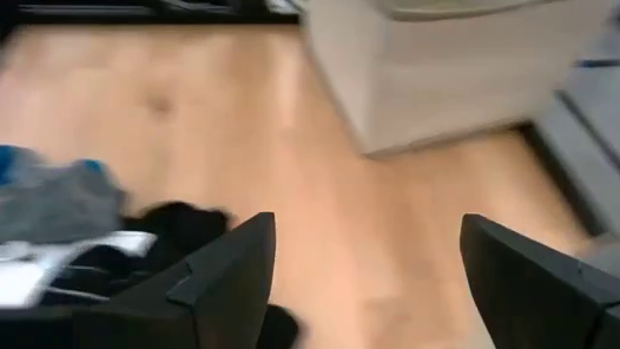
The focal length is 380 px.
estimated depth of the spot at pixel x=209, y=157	489 mm
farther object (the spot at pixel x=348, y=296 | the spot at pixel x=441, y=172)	the spot at pixel x=441, y=172
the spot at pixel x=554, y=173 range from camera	497 mm
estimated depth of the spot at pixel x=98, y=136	504 mm
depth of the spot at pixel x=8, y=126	510 mm
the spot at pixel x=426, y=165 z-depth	497 mm
